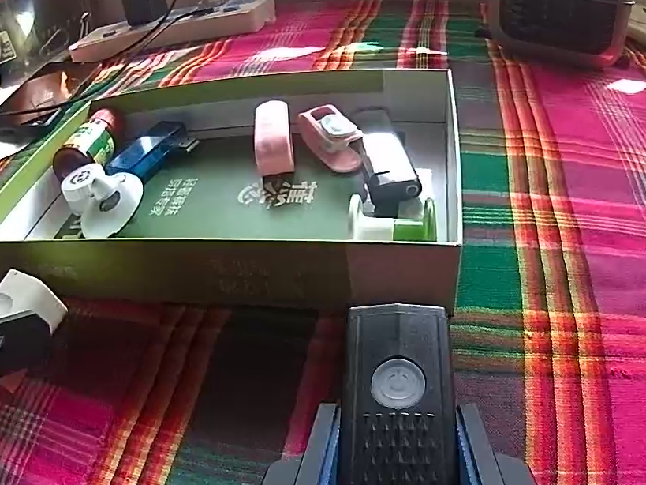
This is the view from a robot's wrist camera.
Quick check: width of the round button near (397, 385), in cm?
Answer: Somewhere near 1.3 centimeters.
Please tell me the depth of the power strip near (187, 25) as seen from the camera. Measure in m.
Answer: About 0.425 meters.
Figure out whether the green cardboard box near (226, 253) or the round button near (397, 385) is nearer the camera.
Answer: The round button is nearer the lens.
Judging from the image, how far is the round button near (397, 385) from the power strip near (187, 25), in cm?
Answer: Straight line: 49.1 centimeters.
